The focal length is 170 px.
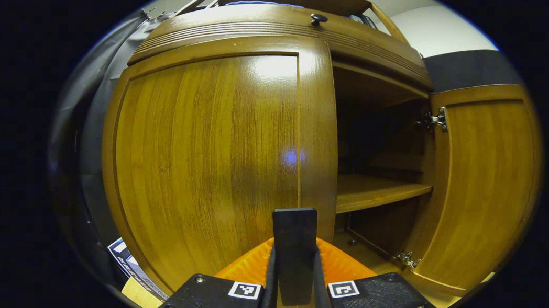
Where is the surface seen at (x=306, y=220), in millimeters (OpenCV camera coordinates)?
(22, 54, 108)

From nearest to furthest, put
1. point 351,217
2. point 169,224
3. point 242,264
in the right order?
point 242,264, point 169,224, point 351,217

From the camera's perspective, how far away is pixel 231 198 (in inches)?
5.37

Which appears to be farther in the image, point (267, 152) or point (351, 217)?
point (351, 217)

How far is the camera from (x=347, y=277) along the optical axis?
0.210ft

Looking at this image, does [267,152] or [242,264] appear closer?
[242,264]

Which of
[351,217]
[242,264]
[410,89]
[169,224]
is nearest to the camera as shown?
[242,264]

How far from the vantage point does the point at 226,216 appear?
135 millimetres

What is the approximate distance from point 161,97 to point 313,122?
0.15 m

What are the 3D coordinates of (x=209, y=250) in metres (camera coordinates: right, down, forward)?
(-0.068, 0.105, 0.131)

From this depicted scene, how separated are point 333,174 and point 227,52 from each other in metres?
0.17

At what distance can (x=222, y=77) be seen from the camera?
13.7 centimetres

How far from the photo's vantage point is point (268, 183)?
142 millimetres

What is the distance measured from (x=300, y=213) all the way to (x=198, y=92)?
0.14m

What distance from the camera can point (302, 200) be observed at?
0.465 feet

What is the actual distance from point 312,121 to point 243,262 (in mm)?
141

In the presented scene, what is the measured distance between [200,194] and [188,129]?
64 mm

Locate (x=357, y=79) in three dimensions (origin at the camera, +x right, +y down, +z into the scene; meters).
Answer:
(0.128, -0.139, 0.220)

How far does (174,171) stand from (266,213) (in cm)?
9.3

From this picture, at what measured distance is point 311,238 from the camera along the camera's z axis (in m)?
0.11

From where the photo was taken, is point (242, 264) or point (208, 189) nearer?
point (242, 264)

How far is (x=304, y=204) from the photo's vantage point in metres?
0.14

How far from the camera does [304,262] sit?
10.3 cm
